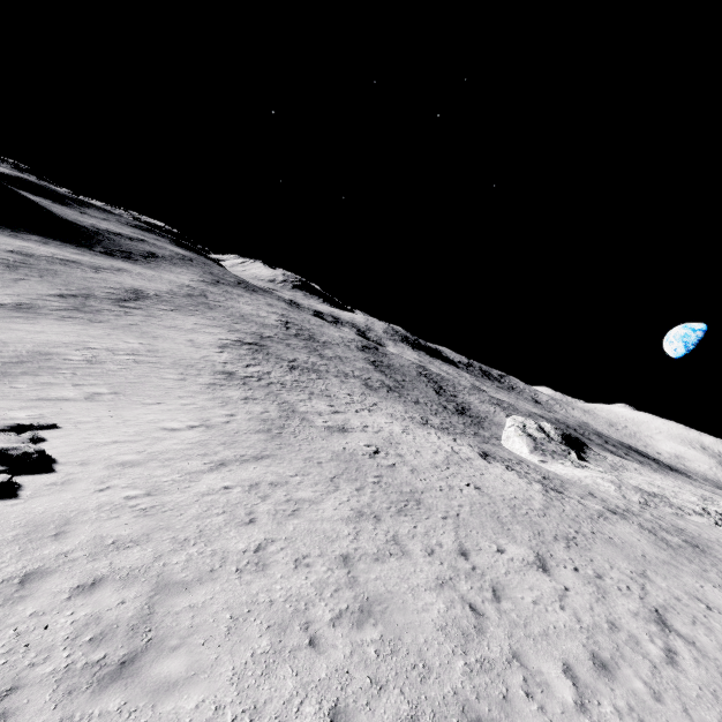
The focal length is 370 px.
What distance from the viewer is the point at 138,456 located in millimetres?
12795

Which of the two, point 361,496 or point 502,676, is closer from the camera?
point 502,676

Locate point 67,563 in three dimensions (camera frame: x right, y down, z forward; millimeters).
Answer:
(-5650, 3909, 7112)

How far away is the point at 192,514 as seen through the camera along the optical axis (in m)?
9.69

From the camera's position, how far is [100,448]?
42.4 feet

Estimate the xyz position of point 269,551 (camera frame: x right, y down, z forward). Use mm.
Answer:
(-2182, 4561, 8796)

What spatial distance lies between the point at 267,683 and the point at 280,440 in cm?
1319

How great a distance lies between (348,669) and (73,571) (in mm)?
5382

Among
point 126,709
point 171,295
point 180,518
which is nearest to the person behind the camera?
point 126,709

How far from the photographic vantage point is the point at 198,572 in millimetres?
7585

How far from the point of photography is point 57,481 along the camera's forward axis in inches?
399

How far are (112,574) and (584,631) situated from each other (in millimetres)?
10502

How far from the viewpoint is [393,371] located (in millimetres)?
78127

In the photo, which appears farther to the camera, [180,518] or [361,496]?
[361,496]

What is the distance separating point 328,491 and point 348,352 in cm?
6563

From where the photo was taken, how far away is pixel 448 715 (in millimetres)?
5711

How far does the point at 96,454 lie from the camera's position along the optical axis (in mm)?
12280

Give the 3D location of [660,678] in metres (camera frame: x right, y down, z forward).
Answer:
(6.38, 6.78, 7.87)

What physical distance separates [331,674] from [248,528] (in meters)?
4.44

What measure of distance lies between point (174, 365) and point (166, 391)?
29.0 ft

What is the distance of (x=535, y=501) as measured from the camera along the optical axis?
2024 centimetres

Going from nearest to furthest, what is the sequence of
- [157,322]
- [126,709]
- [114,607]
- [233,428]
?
[126,709] → [114,607] → [233,428] → [157,322]

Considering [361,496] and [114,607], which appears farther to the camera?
[361,496]
